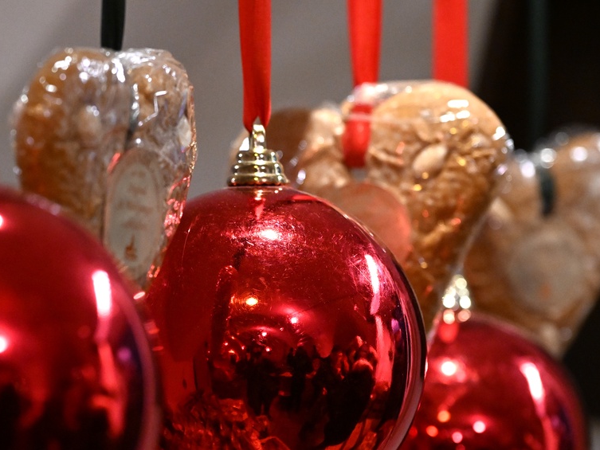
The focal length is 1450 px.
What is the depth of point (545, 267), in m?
0.717
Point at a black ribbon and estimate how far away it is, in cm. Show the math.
Location: (546, 188)
Endpoints: (542, 165), (550, 213)
Size in the image = √((550 − 542)² + (213 − 165)²) = 49 px
True size ≈ 2.4 cm
Depth = focal length × true size ÷ size in the image = 1450 × 2.4 ÷ 49 = 71.0 cm
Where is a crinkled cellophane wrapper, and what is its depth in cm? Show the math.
Location: (405, 172)
Endpoints: (278, 112), (482, 217)
Size in the image = √((482 − 278)² + (217 − 112)²) = 229 px
True size ≈ 8.0 cm
Depth = focal length × true size ÷ size in the image = 1450 × 8.0 ÷ 229 = 50.7 cm
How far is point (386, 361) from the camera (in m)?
0.395
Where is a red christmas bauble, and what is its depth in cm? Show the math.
Location: (283, 328)
Endpoints: (174, 237), (405, 429)
Size in the image = √((405 − 174)² + (429 − 237)²) = 300 px
True size ≈ 8.2 cm
Depth = focal length × true size ÷ size in the image = 1450 × 8.2 ÷ 300 = 39.6 cm
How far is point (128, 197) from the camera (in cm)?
38.3
